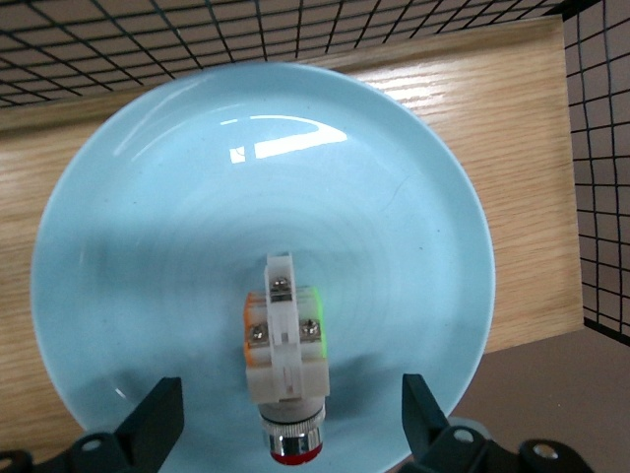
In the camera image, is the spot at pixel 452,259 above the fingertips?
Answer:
Yes.
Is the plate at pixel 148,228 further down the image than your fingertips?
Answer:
No.
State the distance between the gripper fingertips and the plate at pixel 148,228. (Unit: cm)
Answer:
The plate at pixel 148,228 sits 9.2 centimeters from the gripper's fingertips.
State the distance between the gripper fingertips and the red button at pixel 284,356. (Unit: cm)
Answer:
The red button at pixel 284,356 sits 3.5 centimeters from the gripper's fingertips.
